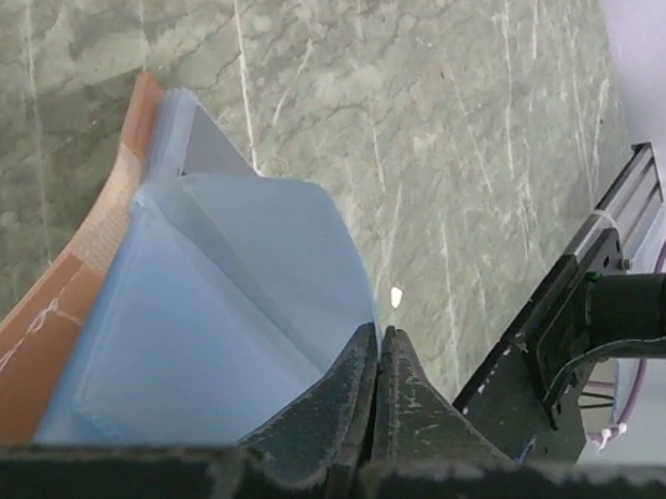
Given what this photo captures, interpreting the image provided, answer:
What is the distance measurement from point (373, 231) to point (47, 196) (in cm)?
14.5

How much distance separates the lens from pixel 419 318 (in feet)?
1.031

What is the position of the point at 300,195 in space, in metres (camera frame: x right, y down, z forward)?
(-0.010, -0.017, 0.202)

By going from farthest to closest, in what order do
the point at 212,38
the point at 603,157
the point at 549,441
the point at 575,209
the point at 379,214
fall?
the point at 603,157 → the point at 575,209 → the point at 549,441 → the point at 379,214 → the point at 212,38

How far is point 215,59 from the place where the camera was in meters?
0.235

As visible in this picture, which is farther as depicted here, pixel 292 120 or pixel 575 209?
pixel 575 209

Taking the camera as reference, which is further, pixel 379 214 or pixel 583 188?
pixel 583 188

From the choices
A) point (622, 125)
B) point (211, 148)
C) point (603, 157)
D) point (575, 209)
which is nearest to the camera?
point (211, 148)

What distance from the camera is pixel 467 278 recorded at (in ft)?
1.158

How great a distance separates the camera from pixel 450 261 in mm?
340

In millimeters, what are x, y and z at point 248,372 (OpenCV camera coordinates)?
(-23, 34, 179)

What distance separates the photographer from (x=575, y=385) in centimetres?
42.5

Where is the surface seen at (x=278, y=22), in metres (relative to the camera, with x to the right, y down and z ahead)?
(-0.021, -0.091, 0.259)

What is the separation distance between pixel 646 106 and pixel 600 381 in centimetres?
31.8

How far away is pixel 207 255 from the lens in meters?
0.174

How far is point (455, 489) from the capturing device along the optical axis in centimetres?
3.2

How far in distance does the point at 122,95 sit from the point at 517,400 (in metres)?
0.290

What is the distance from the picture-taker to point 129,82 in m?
0.209

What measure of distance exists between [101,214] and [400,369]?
87mm

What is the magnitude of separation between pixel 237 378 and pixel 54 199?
0.240ft

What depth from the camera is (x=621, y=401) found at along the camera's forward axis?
1.683ft

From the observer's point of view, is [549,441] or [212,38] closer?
[212,38]

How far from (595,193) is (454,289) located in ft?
0.810
